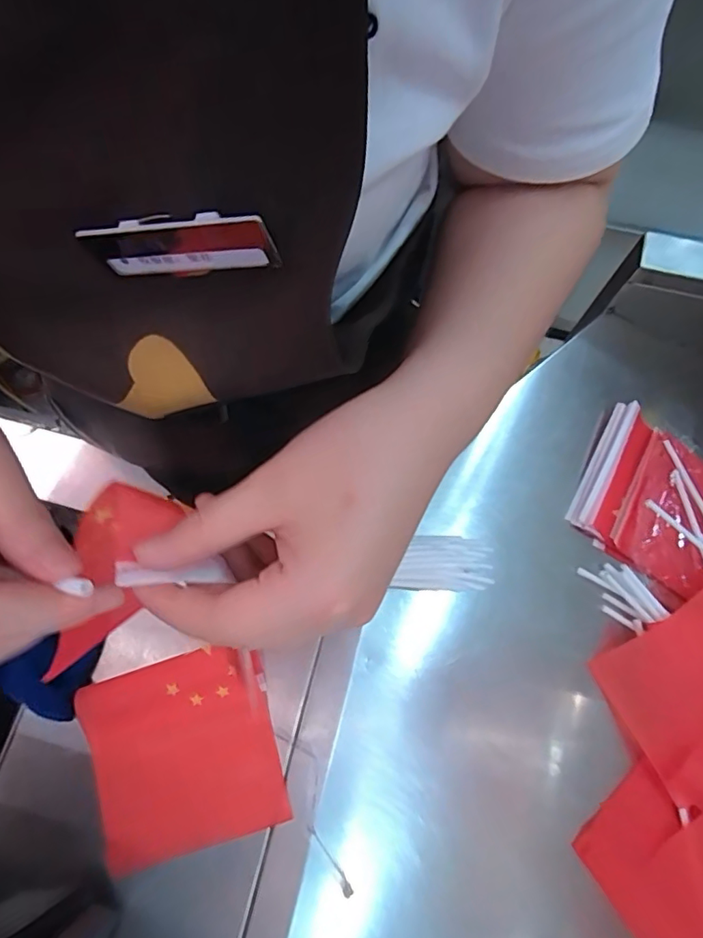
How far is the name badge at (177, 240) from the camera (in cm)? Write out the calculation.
Edge pixels: (92, 252), (272, 238)
Real span ≈ 6.5 cm
Span in the image = √((272 - 92)² + (252 - 238)²) = 181 px
Focal length ≈ 520 px
Distance = focal length · real span / span in the image = 520 · 6.5 / 181 = 18.7 cm
